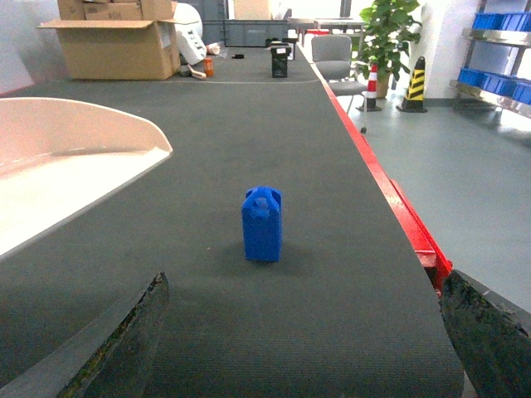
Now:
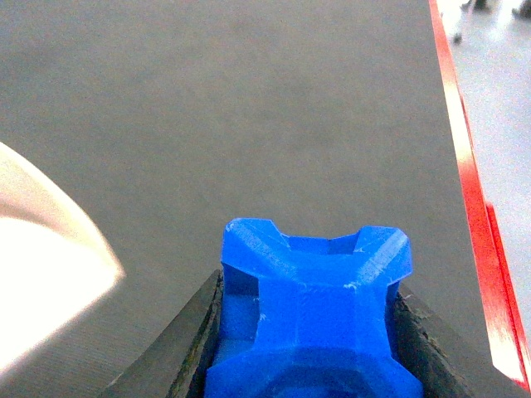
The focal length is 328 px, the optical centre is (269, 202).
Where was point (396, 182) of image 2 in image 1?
[309, 172]
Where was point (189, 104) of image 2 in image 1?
hidden
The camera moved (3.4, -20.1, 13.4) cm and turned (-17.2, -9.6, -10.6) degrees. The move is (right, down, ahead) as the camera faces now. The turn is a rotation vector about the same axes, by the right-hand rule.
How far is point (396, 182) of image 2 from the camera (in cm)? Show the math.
In image 1: (309, 172)
Lens distortion: small
Without the rotation = (309, 172) rotated by (17.2, 9.6, 10.6) degrees = (387, 78)
Parallax in y = 78 - 182 = -104 px
Pixels from centre = 78 - 202 = -124 px
Depth = (focal length × move down - pixels from centre × move ahead) / parallax = (328 × (-20.1) - (-124) × 13.4) / (-104) = (-6592.8 - (-1661.6)) / (-104) = -4931.2 / (-104) = 47.4 cm
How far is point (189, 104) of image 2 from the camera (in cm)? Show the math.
In image 1: hidden, so can't triangulate
Estimated depth ≈ 59.2 cm
